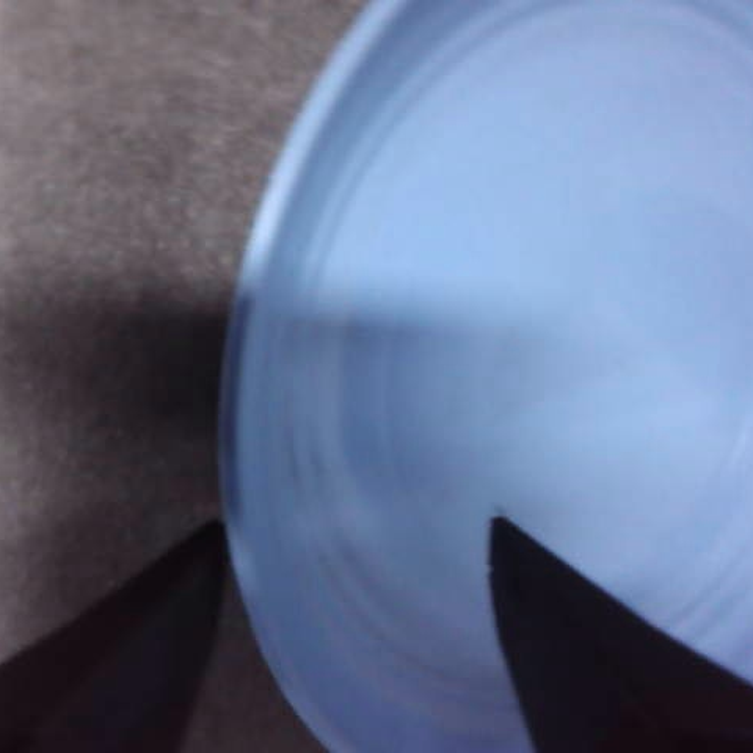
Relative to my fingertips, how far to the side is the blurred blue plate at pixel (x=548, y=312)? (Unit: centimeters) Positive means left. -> -3.9
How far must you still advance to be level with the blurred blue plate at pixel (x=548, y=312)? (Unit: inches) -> 1.5
